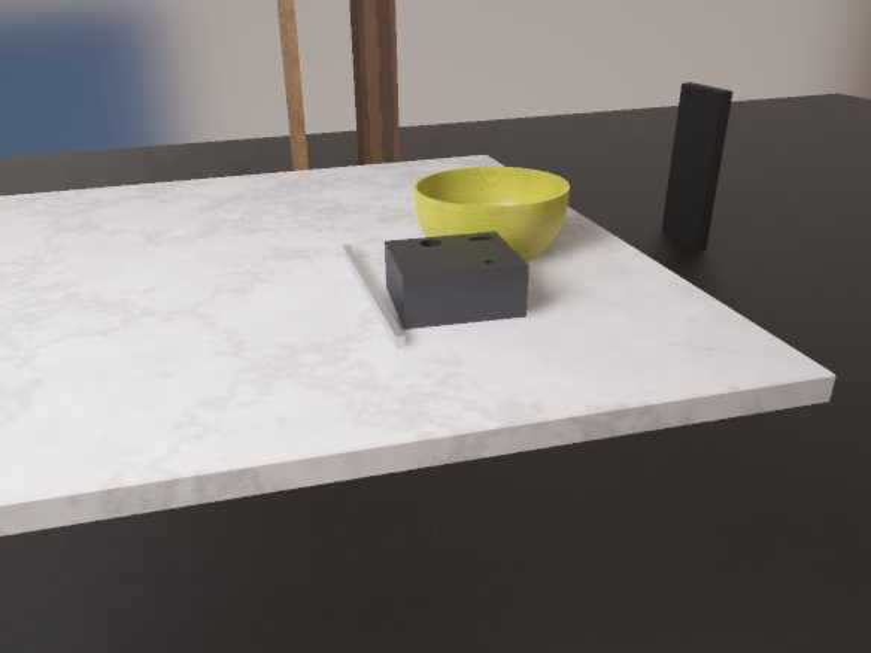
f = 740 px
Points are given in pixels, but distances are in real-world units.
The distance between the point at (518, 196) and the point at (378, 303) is 13.3 inches.
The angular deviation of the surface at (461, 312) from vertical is 0 degrees.
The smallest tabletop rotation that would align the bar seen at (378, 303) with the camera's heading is 17 degrees.
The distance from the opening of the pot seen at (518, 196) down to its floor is 3.1 inches.
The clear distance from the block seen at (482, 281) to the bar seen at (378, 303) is 0.4 inches.
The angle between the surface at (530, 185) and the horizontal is 85 degrees.
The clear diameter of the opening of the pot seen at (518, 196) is 7.3 inches.
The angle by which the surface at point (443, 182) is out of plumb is 3 degrees.
